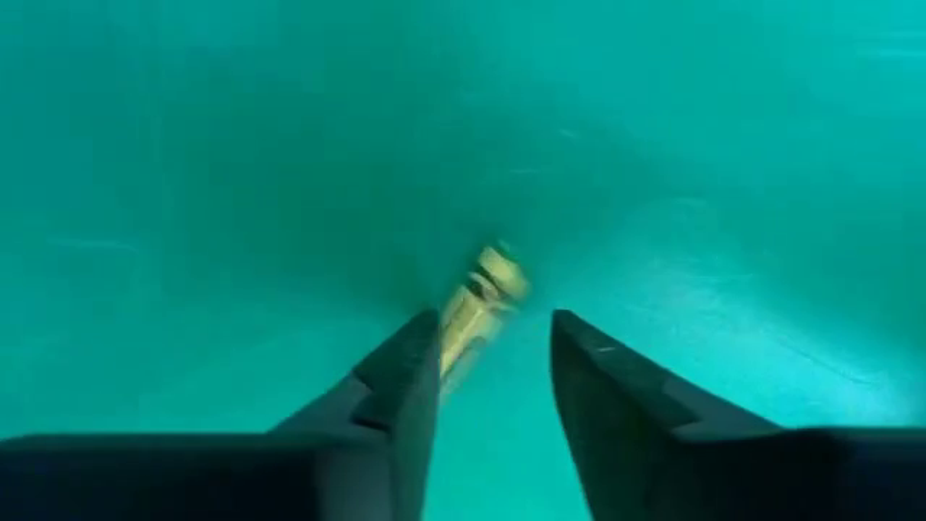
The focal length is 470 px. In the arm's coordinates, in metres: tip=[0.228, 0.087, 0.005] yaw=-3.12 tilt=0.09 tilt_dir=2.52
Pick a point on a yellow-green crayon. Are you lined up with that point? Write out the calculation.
Yellow-green crayon: at (481, 295)
Where the gripper would land: (499, 312)
Error right in the picture ~ -0.005 m
Error up in the picture ~ 0.004 m
Picture right, in the arm's axes = (cos(yaw), sin(yaw)) = (cos(-3.12), sin(-3.12)) = (-1.000, -0.022)
Picture up, in the arm's axes = (-sin(yaw), cos(yaw)) = (0.022, -1.000)
Move = error right * picture right + error up * picture up = -0.005 * (-1.000, -0.022) + 0.004 * (0.022, -1.000) = (0.005, -0.004) m
New position = tip + move = (0.228, 0.087) + (0.005, -0.004) = (0.233, 0.083) m
Length of the move = sqrt(0.005**2 + (-0.004)**2) = 0.006 m
Lined up (within 0.02 m)? 0.006 < 0.02, so yes
